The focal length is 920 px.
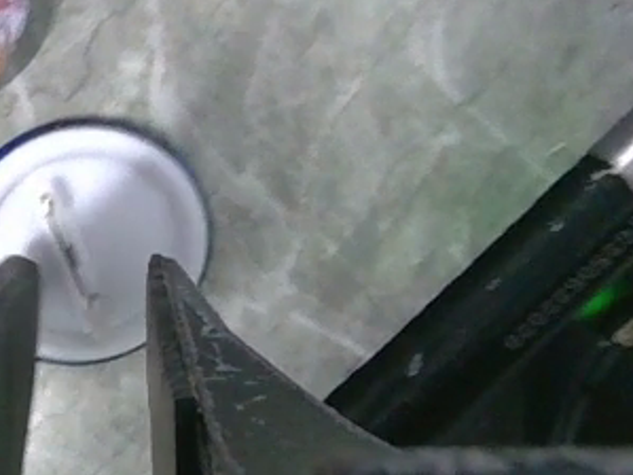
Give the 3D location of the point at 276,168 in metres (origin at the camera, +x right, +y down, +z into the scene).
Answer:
(-0.007, -0.012, 0.159)

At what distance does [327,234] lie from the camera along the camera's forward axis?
167mm

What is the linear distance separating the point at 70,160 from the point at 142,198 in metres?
0.01

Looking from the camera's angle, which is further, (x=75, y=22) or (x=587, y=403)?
(x=587, y=403)

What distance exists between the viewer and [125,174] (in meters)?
0.15

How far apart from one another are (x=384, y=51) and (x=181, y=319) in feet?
0.23

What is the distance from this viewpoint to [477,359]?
0.18 m

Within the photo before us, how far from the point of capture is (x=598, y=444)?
174 mm

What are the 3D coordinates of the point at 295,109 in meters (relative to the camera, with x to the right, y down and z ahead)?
(-0.004, -0.022, 0.156)

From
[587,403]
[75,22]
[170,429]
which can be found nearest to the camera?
[170,429]

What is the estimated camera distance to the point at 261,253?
164mm

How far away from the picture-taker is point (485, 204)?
17.7cm

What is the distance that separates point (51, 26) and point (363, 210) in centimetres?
6.4

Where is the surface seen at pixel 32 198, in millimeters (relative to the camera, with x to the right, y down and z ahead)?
(-46, -6, 143)

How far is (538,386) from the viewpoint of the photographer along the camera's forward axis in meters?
0.18

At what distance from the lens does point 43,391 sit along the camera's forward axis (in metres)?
0.16

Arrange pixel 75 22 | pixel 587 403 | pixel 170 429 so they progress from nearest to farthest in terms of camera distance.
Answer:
pixel 170 429
pixel 75 22
pixel 587 403

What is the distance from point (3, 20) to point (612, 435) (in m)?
0.12

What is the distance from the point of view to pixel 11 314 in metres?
0.12

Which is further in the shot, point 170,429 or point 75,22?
point 75,22

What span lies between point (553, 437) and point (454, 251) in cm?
3.7

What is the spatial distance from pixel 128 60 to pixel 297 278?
5.1 cm
